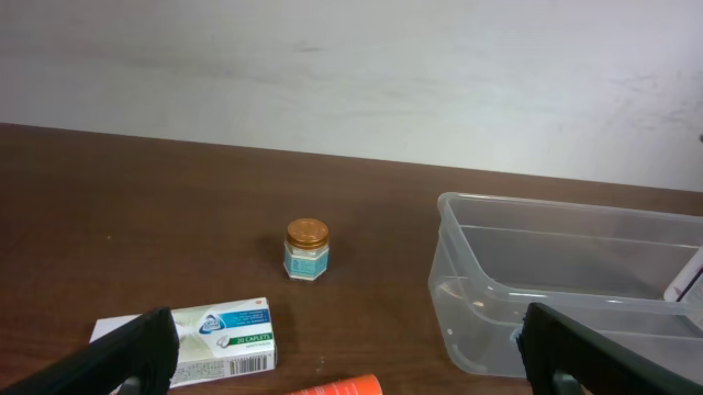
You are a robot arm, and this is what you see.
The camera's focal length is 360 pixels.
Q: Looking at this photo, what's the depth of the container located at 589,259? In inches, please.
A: 15
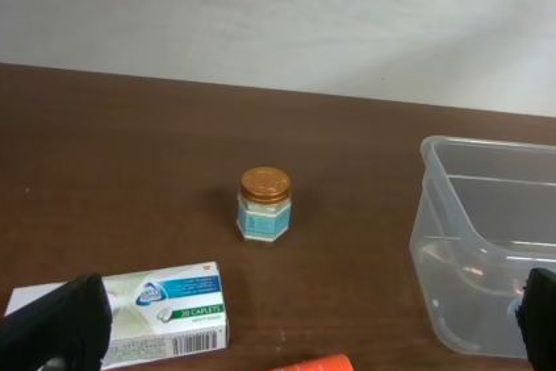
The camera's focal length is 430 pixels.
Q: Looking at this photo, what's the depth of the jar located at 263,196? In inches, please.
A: 13
